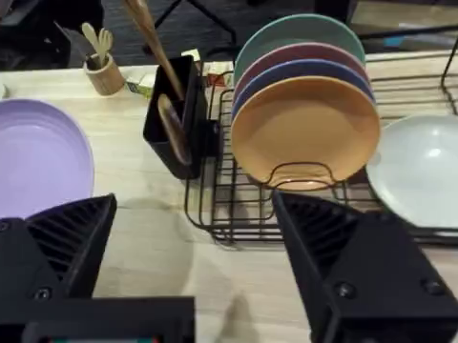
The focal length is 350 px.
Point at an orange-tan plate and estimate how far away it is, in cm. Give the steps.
Location: (304, 129)
Opposite edges: (231, 138), (379, 128)
Span in the image = √((379 − 231)² + (138 − 128)²) = 148 px
True span ≈ 17.5 cm
Distance = focal length × true span / span in the image = 350 × 17.5 / 148 = 41.4 cm
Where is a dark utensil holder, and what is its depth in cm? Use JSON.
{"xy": [176, 125], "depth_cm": 30.2}
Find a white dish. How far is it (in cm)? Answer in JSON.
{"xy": [433, 166], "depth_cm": 45.3}
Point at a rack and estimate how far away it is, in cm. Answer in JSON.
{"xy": [452, 233], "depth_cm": 40.2}
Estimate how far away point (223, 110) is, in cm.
59.7
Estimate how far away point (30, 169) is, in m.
0.319
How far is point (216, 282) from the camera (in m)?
0.452
